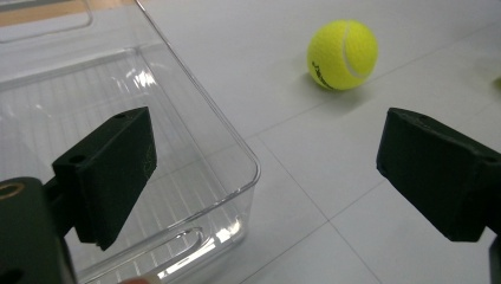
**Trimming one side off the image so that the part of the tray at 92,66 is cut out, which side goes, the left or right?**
left

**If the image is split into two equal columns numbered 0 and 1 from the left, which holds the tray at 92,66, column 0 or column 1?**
column 0

